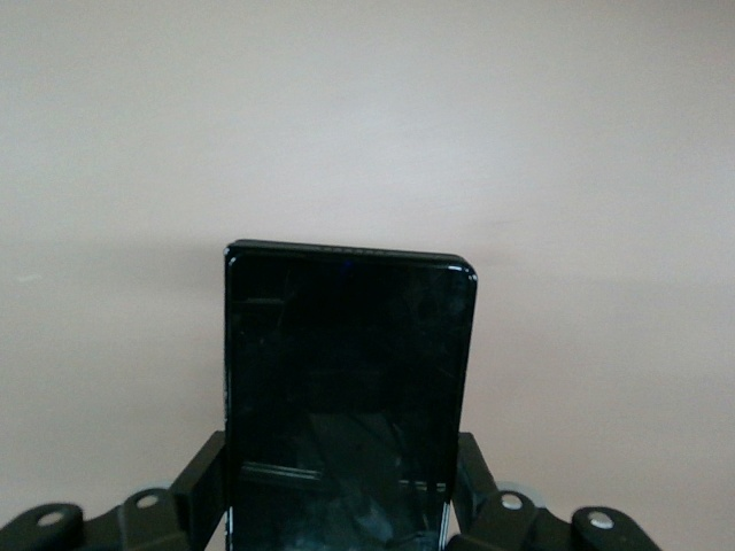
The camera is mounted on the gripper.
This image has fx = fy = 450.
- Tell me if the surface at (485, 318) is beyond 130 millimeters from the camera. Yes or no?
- Yes
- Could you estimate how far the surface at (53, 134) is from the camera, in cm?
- 26.3 centimeters
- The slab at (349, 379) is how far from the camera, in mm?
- 130 millimeters
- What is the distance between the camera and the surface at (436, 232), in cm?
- 28.4 centimeters
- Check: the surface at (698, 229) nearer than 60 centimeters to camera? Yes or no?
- Yes
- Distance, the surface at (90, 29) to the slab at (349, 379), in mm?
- 264 millimeters
